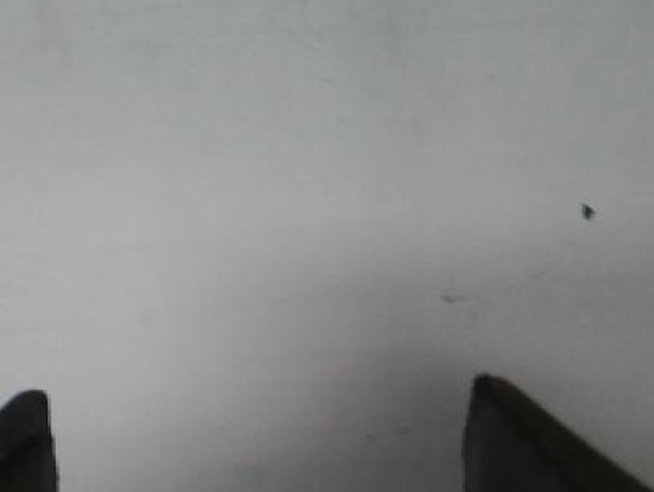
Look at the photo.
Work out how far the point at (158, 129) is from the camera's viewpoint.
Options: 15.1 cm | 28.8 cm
28.8 cm
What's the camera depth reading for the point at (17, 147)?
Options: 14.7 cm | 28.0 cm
28.0 cm
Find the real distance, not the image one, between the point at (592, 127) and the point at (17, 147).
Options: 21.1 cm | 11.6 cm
21.1 cm
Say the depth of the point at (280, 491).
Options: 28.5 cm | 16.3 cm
28.5 cm
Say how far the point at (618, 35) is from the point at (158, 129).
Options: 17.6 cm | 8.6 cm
17.6 cm
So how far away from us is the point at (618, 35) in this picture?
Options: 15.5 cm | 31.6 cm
31.6 cm
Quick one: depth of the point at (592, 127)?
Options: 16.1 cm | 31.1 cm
31.1 cm
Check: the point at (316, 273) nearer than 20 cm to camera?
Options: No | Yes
No
